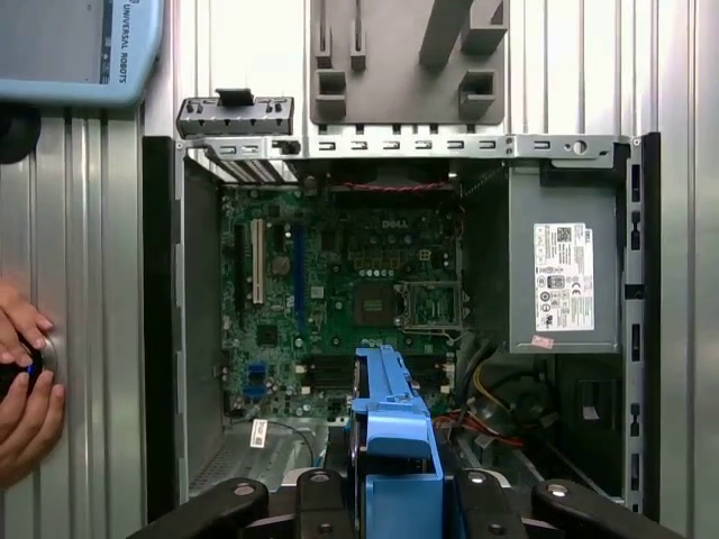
Tell me if the spot at pixel (447, 314) is nearer to the camera than 30 cm. True or false?
False
Relative to the camera, is the spot at pixel (103, 435) nearer than the spot at pixel (180, 352)? True or false?
False
Looking at this photo, what's the depth of the spot at pixel (105, 140)? [centimeters]
Approx. 47.8 cm
Does the spot at pixel (530, 189) or the spot at pixel (155, 28) sit farther from the camera?
The spot at pixel (155, 28)
